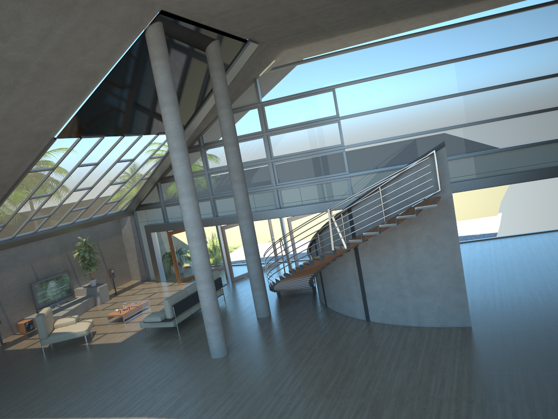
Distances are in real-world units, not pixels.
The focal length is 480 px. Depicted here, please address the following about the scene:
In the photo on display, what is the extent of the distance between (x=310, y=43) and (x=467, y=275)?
8090 millimetres

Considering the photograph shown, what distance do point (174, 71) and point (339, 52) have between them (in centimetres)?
537

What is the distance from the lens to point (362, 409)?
23.7 feet

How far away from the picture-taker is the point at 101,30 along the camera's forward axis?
875 centimetres

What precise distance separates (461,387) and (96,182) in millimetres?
11472

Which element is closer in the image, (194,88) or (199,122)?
(194,88)

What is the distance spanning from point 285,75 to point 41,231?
29.6 ft

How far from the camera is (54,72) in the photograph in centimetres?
894

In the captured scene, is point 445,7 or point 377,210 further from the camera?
point 445,7

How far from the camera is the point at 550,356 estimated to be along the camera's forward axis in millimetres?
7746

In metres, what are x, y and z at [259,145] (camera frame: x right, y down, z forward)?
(-0.64, -2.09, 15.93)

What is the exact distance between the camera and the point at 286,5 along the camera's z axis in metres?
10.6

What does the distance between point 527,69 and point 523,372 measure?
9386mm

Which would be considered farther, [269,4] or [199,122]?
[199,122]

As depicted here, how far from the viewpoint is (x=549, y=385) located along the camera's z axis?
6.93 m

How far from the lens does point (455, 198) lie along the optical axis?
26665 mm

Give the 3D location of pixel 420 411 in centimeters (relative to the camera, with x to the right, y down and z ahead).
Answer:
(202, 287, 689)

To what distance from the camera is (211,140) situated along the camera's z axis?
16656 millimetres

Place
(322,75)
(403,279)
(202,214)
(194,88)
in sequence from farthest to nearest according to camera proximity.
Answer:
(202,214) > (322,75) > (194,88) > (403,279)

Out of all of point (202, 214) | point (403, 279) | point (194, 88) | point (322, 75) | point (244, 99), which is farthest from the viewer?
point (202, 214)

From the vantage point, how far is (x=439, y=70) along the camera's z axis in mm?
13979

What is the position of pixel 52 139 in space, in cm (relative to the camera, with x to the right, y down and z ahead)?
(-508, -156, 1084)

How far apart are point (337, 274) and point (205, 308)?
10.4ft
